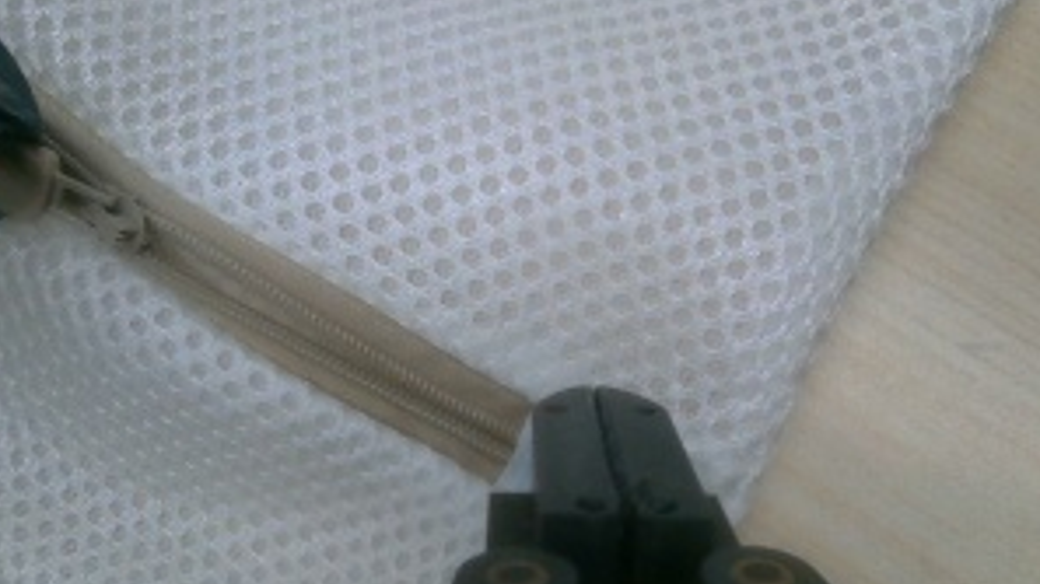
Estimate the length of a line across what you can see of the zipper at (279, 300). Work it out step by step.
Actual size ~ 8.5 cm
Edges: (17, 148), (513, 437)
Size in pixels = sqrt((513 - 17)**2 + (437 - 148)**2) = 574 px
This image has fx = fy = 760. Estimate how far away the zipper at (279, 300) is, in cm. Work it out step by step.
Distance from the camera = focal length * actual size / size in pixels = 760 * 8.5 / 574 = 11.3 cm
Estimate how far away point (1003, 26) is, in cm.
11.0
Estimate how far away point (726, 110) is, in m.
0.11
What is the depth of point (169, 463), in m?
0.12
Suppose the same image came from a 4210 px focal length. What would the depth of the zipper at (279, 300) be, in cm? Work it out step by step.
Distance from the camera = focal length * actual size / size in pixels = 4210 * 8.5 / 574 = 62.3 cm
